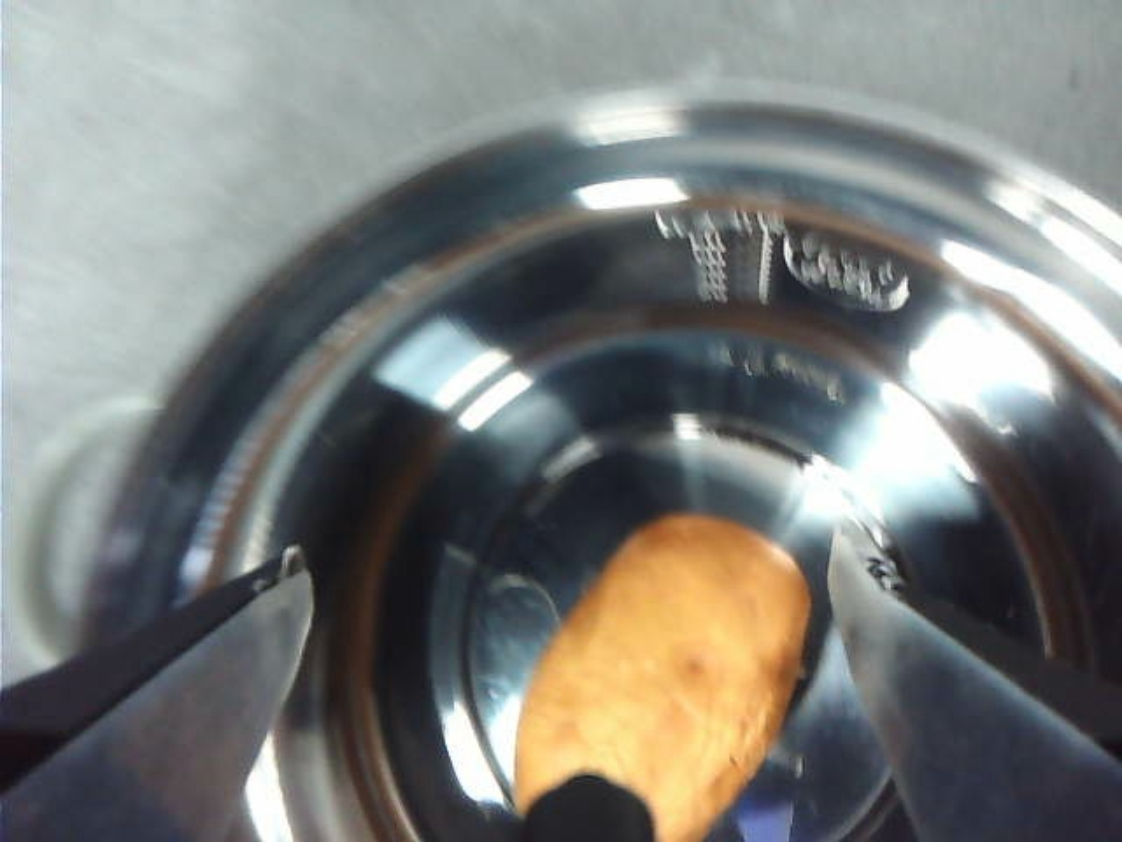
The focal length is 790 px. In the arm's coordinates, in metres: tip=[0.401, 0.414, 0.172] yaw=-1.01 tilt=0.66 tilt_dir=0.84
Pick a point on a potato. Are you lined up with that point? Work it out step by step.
Potato: pixel (675, 658)
Going straight down, the gripper lands at: (616, 586)
Gap right in the picture: about 0.013 m
Gap up in the picture: about -0.014 m
Picture right, in the arm's axes = (cos(yaw), sin(yaw)) = (cos(-1.01), sin(-1.01)) = (0.532, -0.847)
Picture up, in the arm's axes = (-sin(yaw), cos(yaw)) = (0.847, 0.532)
Move = gap right * picture right + gap up * picture up = 0.013 * (0.532, -0.847) + (-0.014) * (0.847, 0.532) = (-0.005, -0.018) m
Goal = tip + move = (0.401, 0.414) + (-0.005, -0.018) = (0.396, 0.396) m
Distance to move = sqrt((-0.005)^2 + (-0.018)^2) = 0.019 m
Lined up (within 0.02 m)? 0.019 < 0.02, so yes
